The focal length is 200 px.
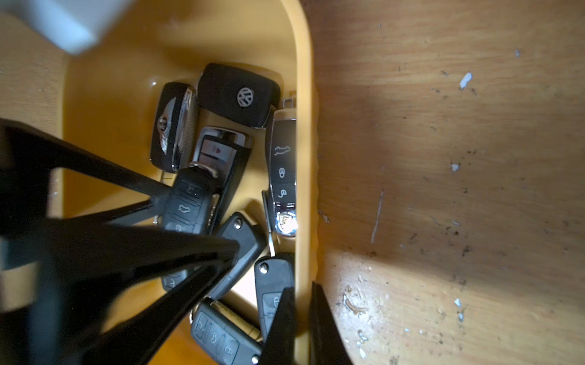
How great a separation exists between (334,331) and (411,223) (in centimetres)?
8.3

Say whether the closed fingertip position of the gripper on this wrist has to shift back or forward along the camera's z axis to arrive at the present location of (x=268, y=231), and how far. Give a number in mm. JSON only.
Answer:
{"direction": "forward", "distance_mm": 39}

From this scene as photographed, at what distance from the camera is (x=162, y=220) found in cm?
14.1

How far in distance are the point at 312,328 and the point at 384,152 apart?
98 millimetres

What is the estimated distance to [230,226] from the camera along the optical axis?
13.9cm

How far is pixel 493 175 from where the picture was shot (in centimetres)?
11.1

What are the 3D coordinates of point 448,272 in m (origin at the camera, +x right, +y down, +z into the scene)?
(0.088, 0.049, 0.118)

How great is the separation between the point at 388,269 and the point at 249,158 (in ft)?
0.376

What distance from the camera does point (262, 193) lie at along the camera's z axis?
5.36 inches

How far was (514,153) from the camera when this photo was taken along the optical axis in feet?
0.354

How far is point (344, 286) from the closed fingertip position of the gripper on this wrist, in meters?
0.054

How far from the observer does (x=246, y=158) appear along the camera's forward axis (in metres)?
0.145

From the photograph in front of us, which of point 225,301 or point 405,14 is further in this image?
point 225,301

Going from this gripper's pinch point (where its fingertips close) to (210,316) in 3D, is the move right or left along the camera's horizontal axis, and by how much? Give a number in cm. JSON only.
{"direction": "left", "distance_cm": 6.1}

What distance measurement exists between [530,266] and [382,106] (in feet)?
0.365

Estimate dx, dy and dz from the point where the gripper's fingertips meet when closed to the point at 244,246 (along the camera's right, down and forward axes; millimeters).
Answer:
(-35, -9, 42)

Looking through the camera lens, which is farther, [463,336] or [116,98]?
[116,98]

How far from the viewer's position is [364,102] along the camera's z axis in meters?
0.131

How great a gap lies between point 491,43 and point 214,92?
6.52 inches

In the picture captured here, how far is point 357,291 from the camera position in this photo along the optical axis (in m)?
0.134

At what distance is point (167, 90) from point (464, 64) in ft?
0.637

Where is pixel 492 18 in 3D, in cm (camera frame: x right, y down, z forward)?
(10.6, -8.2, 11.0)

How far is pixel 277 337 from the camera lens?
0.066 meters

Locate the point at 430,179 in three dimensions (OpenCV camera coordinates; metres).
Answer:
(0.079, -0.001, 0.120)
